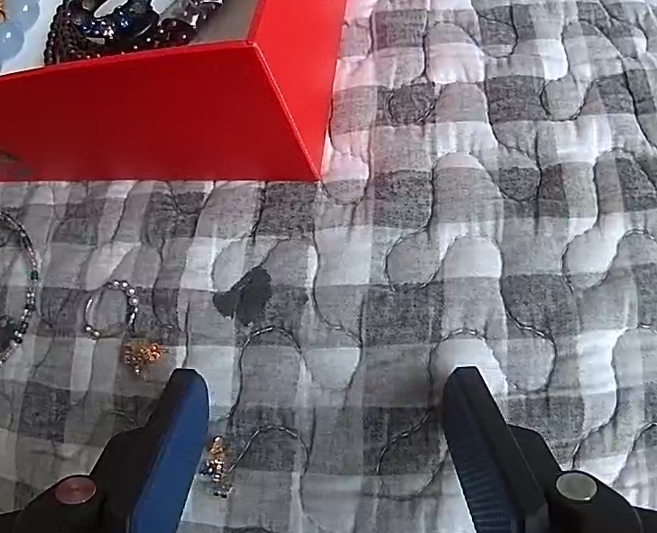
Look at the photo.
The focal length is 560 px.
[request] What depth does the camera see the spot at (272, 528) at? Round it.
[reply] 12 centimetres
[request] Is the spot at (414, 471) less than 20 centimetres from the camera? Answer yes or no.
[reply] yes
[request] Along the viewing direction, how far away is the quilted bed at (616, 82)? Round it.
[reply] 15 centimetres
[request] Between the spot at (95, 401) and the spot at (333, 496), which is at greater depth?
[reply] the spot at (95, 401)
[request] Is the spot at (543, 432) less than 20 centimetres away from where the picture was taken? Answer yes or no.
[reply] yes
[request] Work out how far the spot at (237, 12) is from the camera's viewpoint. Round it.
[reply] 13 centimetres
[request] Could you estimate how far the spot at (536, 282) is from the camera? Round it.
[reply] 13 centimetres
